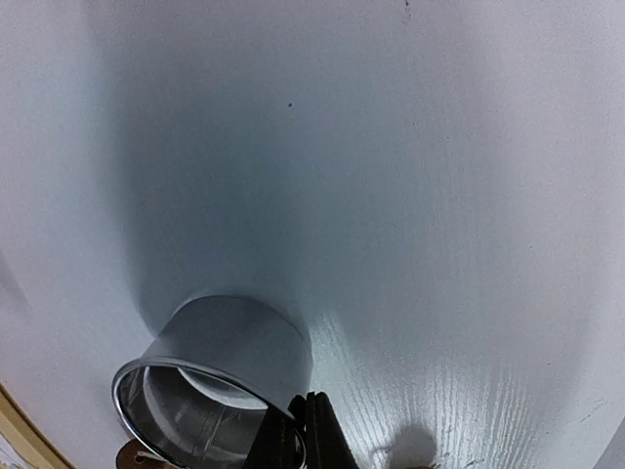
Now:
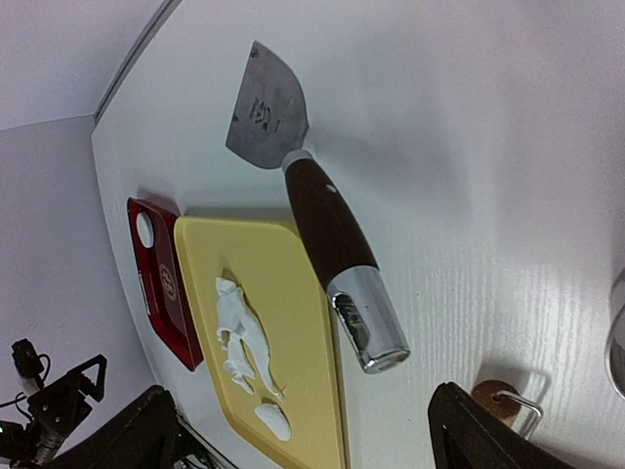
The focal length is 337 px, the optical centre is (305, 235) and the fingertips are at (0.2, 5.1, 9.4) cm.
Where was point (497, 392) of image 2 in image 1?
[137, 453]
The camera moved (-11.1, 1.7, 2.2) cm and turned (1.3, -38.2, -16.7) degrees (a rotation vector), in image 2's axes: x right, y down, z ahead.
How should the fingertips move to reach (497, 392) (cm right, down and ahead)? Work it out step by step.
Match in image 1: (137, 453)
Lens distortion: too large to triangulate
Depth by eye ≈ 14.5 cm
Right of the camera ≈ 10.1 cm
Down from the camera ≈ 8.3 cm
Offset = (right, down, depth) - fingertips = (10.1, 8.3, 14.5) - (0.2, 5.1, 9.4) = (9.9, 3.2, 5.1) cm
Between the fingers? no
